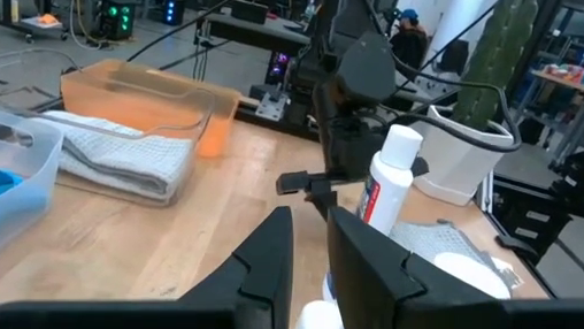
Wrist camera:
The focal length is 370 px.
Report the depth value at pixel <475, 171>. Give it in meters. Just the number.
0.638
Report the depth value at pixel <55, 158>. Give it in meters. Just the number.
0.343
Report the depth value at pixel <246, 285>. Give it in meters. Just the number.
0.062
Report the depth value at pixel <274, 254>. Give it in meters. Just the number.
0.074
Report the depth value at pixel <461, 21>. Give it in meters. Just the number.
4.045
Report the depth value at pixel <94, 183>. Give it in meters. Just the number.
0.418
